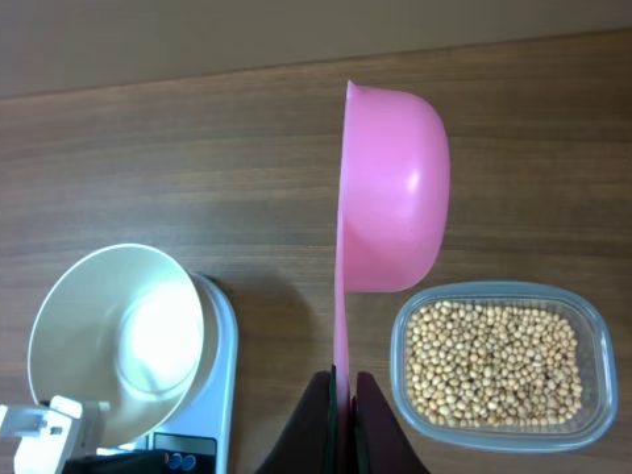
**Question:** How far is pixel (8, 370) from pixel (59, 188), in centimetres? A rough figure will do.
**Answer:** 22cm

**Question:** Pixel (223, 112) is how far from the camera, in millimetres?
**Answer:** 538mm

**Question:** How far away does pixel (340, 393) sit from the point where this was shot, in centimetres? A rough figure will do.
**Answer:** 8cm

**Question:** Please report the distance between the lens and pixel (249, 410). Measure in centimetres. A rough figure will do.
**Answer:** 42cm

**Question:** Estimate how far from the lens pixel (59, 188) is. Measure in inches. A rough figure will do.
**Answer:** 22in

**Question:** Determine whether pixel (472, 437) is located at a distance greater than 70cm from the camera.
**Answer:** nope

